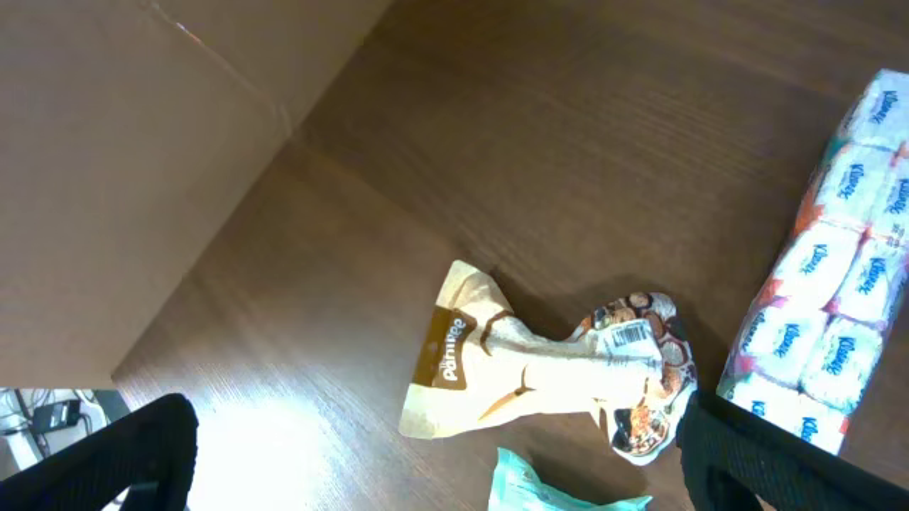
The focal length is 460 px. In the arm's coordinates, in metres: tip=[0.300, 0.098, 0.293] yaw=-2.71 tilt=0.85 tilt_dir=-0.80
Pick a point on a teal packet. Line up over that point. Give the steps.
Teal packet: pixel (513, 490)
Spot straight below the gripper: (583, 417)
Offset right in the picture ≈ -0.051 m
Offset up in the picture ≈ -0.051 m
Picture right, in the arm's axes = (cos(yaw), sin(yaw)) = (cos(-2.71), sin(-2.71)) = (-0.908, -0.418)
Picture up, in the arm's axes = (-sin(yaw), cos(yaw)) = (0.418, -0.908)
Move = offset right · picture right + offset up · picture up = -0.051 · (-0.908, -0.418) + (-0.051) · (0.418, -0.908) = (0.025, 0.068) m
Goal = tip + move = (0.300, 0.098) + (0.025, 0.068) = (0.325, 0.166) m
Distance to move = √(0.025² + 0.068²) = 0.072 m
Already lined up (within 0.02 m)? 0.072 ≥ 0.02, so no
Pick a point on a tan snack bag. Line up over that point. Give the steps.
Tan snack bag: pixel (497, 375)
Spot straight below the gripper: (583, 417)
Offset right in the picture ≈ -0.060 m
Offset up in the picture ≈ 0.031 m
Picture right, in the arm's axes = (cos(yaw), sin(yaw)) = (cos(-2.71), sin(-2.71)) = (-0.908, -0.418)
Picture up, in the arm's axes = (-sin(yaw), cos(yaw)) = (0.418, -0.908)
Move = offset right · picture right + offset up · picture up = -0.060 · (-0.908, -0.418) + 0.031 · (0.418, -0.908) = (0.067, -0.003) m
Goal = tip + move = (0.300, 0.098) + (0.067, -0.003) = (0.367, 0.095) m
Distance to move = √(0.067² + (-0.003)²) = 0.067 m
Already lined up (within 0.02 m)? 0.067 ≥ 0.02, so no
